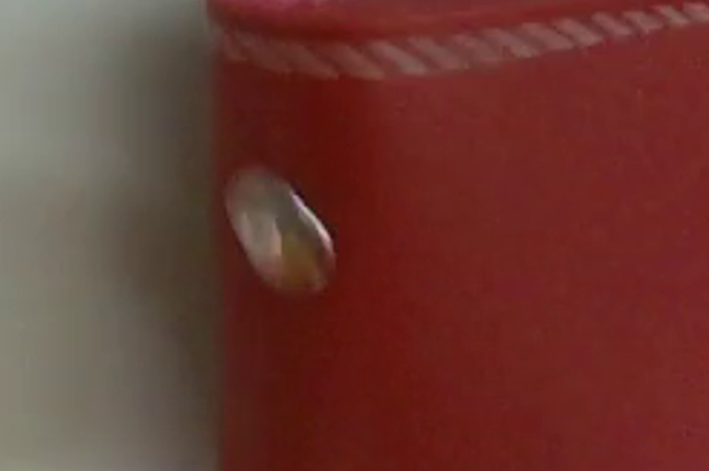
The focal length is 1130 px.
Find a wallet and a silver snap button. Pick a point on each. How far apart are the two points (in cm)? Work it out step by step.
Wallet: pixel (595, 311), depth ≈ 9.9 cm
Silver snap button: pixel (288, 245), depth ≈ 8.7 cm
Offset across the image ≈ 2.7 cm
Depth offset = 9.9 − 8.7 = 1.2 cm
Distance = √(offset across the image² + depth offset²) = √(2.7² + 1.2²) = 3.0 cm
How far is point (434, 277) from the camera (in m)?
0.090
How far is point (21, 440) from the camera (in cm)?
10.5
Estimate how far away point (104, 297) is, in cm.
10.3
